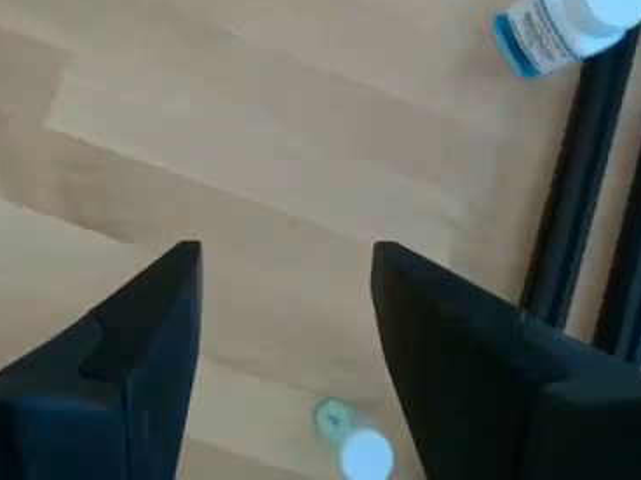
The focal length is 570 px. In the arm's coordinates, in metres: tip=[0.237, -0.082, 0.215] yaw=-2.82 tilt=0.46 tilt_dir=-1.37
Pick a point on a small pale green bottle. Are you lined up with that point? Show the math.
Small pale green bottle: at (349, 447)
Spot straight below the gripper: (239, 233)
Offset right in the image ≈ 0.052 m
Offset up in the image ≈ -0.104 m
Image right, in the arm's axes = (cos(yaw), sin(yaw)) = (cos(-2.82), sin(-2.82)) = (-0.949, -0.316)
Image up, in the arm's axes = (-sin(yaw), cos(yaw)) = (0.316, -0.949)
Move = offset right · image right + offset up · image up = 0.052 · (-0.949, -0.316) + (-0.104) · (0.316, -0.949) = (-0.082, 0.082) m
Target = tip + move = (0.237, -0.082) + (-0.082, 0.082) = (0.155, 0.000) m
Length of the move = √((-0.082)² + 0.082²) = 0.116 m
Lined up (within 0.02 m)? 0.116 ≥ 0.02, so no
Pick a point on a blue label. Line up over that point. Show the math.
Blue label: at (516, 46)
Spot straight below the gripper: (239, 233)
Offset right in the image ≈ 0.175 m
Offset up in the image ≈ 0.119 m
Image right, in the arm's axes = (cos(yaw), sin(yaw)) = (cos(-2.82), sin(-2.82)) = (-0.949, -0.316)
Image up, in the arm's axes = (-sin(yaw), cos(yaw)) = (0.316, -0.949)
Move = offset right · image right + offset up · image up = 0.175 · (-0.949, -0.316) + 0.119 · (0.316, -0.949) = (-0.128, -0.168) m
Target = tip + move = (0.237, -0.082) + (-0.128, -0.168) = (0.109, -0.250) m
Length of the move = √((-0.128)² + (-0.168)²) = 0.211 m
Lined up before the move (within 0.02 m)? 0.211 ≥ 0.02, so no
